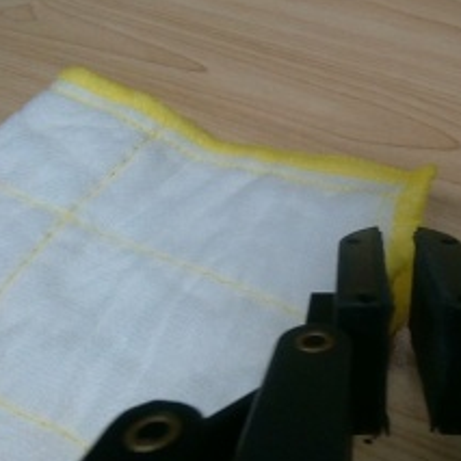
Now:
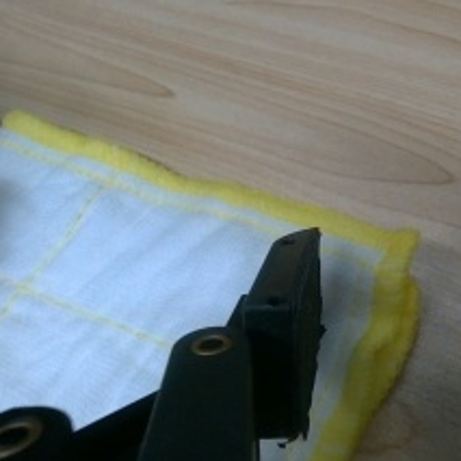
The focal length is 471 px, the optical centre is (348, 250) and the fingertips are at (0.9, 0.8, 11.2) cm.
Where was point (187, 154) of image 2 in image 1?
[220, 122]
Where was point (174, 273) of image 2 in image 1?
[215, 217]
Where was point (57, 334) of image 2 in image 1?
[105, 261]
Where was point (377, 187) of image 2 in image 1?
[392, 151]
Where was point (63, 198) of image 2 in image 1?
[111, 141]
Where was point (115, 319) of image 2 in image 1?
[161, 252]
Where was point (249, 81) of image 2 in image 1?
[276, 59]
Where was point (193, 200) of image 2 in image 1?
[230, 158]
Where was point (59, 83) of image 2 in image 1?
[99, 58]
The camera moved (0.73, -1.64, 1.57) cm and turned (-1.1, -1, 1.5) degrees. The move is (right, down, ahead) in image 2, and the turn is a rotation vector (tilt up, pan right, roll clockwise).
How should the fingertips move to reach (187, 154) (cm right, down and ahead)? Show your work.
Same point in image 1: (220, 122)
Lens distortion: small
Corrected for the turn = (220, 122) rotated by (1.1, 1, -1.5) degrees = (225, 116)
Disparity in x = 225 − 187 = 38 px
Pixels from centre = 225 − 348 = -123 px
Depth = (focal length × move right − pixels from centre × move ahead) ÷ disparity = (471 × 0.73 − (-123) × 1.57) ÷ 38 = (343.83 − (-193.11)) ÷ 38 = 536.94 ÷ 38 = 14.1 cm
Right of the camera = (x − centre x) × depth ÷ focal length = (187 − 348) × 14.1 ÷ 471 = -4.8 cm
Down from the camera = (y − centre y) × depth ÷ focal length = (154 − 250) × 14.1 ÷ 471 = -2.9 cm
From the fingertips = (right, down, depth) − fingertips = (-4.8, -2.9, 14.1) − (0.9, 0.8, 11.2) = (-5.7, -3.7, 2.9) cm
Would the fingertips close on that exact spot? no
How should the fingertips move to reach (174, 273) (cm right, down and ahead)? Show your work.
Same point in image 1: (215, 217)
Lens distortion: small
Corrected for the turn = (215, 217) rotated by (1.1, 1, -1.5) degrees = (223, 211)
Disparity in y = 211 − 273 = -62 px
Pixels from centre = 211 − 250 = -39 px
Depth = (focal length × move down − pixels from centre × move ahead) ÷ disparity = (471 × (-1.64) − (-39) × 1.57) ÷ (-62) = (-772.44 − (-61.23)) ÷ (-62) = -711.21 ÷ (-62) = 11.5 cm
Right of the camera = (x − centre x) × depth ÷ focal length = (174 − 348) × 11.5 ÷ 471 = -4.2 cm
Down from the camera = (y − centre y) × depth ÷ focal length = (273 − 250) × 11.5 ÷ 471 = 0.6 cm
From the fingertips = (right, down, depth) − fingertips = (-4.2, 0.6, 11.5) − (0.9, 0.8, 11.2) = (-5.1, -0.2, 0.3) cm
Would the fingertips close on that exact spot? no
